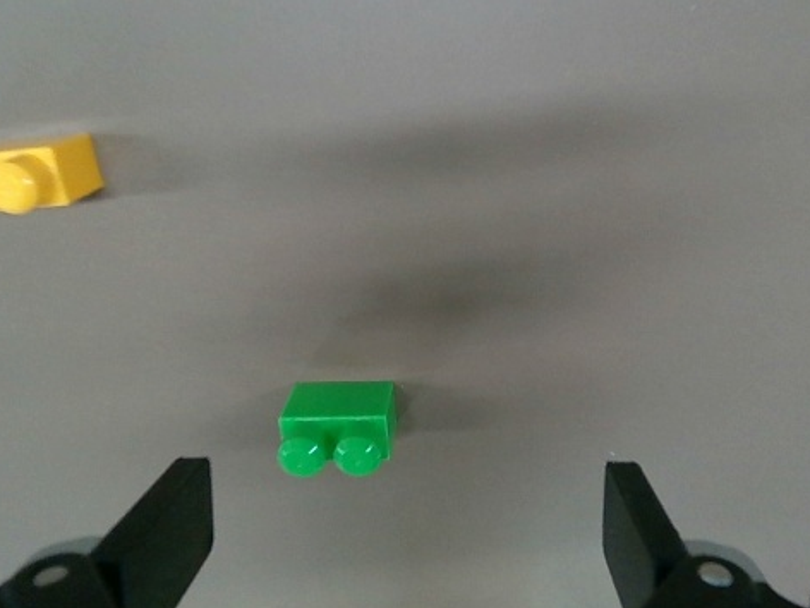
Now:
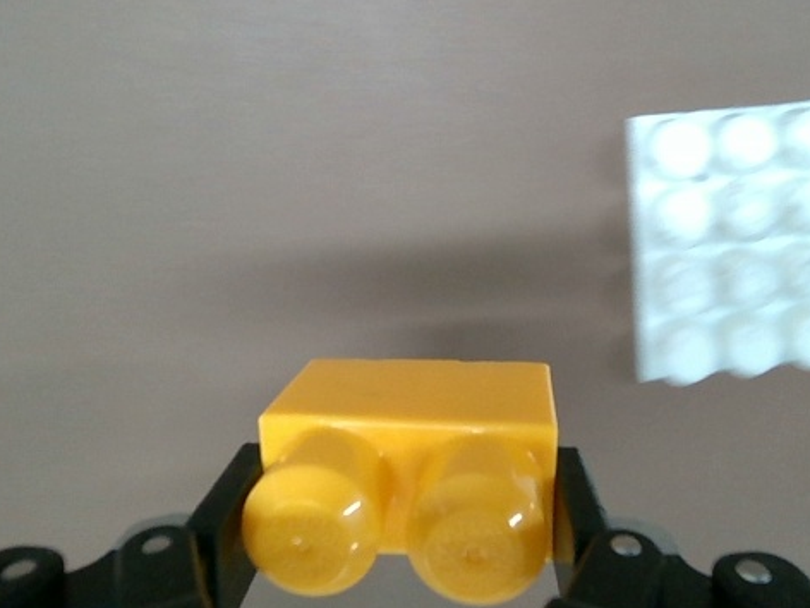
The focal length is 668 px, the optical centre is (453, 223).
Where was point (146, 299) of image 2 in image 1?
[645, 78]
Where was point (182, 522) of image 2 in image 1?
on the gripper
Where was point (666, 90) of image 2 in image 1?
out of view
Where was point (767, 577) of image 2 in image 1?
on the gripper
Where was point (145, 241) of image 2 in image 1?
[649, 25]
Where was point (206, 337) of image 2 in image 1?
[692, 110]
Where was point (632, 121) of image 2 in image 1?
out of view
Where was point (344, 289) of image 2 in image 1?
out of view
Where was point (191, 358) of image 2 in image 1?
[677, 128]
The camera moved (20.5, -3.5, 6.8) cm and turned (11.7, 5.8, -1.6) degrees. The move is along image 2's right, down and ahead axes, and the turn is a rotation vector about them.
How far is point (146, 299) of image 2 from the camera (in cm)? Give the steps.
In image 1: (645, 78)
Lens distortion: small
Corrected for the turn = (645, 78) rotated by (-11.7, -5.8, 1.6) degrees = (572, 223)
Parallax in x = 572 - 146 = 426 px
Pixels from centre = 572 - 453 = 119 px
Depth = (focal length * move right - pixels from centre * move ahead) / parallax = (668 * 20.5 - 119 * 6.8) / 426 = (13694 - 809.2) / 426 = 12884.8 / 426 = 30.2 cm
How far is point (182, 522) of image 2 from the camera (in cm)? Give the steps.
In image 1: it moves with the camera, so can't triangulate
Estimated depth: about 11.9 cm
